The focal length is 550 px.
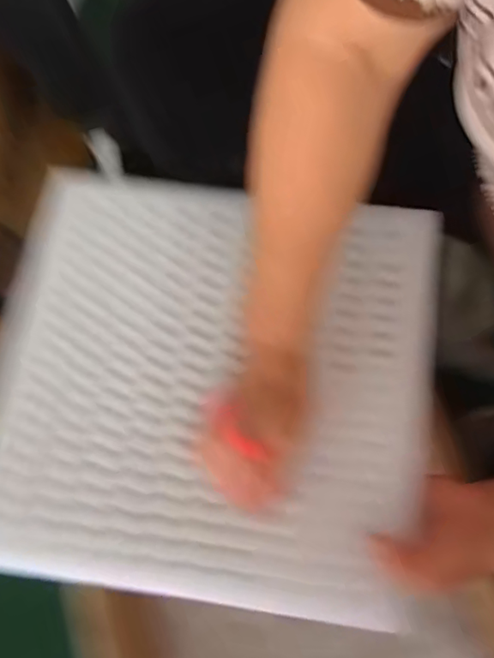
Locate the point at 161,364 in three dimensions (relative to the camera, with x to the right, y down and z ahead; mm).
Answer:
(-68, 29, 473)

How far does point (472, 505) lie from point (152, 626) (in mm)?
339

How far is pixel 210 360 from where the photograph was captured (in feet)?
1.534

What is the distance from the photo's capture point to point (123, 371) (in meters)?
0.475

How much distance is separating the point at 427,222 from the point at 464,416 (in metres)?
0.343

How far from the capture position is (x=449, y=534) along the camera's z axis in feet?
1.248

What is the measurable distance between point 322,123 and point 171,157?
0.764 ft

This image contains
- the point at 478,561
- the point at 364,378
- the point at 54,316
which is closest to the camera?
the point at 478,561

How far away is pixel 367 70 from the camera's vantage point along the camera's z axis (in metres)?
0.335

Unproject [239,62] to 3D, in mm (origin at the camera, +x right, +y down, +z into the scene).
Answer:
(-5, -242, 506)

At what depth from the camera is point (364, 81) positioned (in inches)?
13.31

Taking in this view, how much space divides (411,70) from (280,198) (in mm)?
117

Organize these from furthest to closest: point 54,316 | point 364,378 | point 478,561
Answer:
point 54,316 > point 364,378 > point 478,561

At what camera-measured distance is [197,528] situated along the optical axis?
16.71 inches

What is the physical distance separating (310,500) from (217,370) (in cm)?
12.9

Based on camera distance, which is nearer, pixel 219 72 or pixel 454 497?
pixel 454 497

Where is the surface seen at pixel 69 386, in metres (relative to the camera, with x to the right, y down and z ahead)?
(-0.142, 0.047, 0.474)

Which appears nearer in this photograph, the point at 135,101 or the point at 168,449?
the point at 168,449

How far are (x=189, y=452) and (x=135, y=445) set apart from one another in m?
0.044

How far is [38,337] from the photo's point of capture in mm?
483

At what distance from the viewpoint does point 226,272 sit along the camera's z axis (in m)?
0.486

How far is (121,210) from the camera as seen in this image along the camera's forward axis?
0.508 m
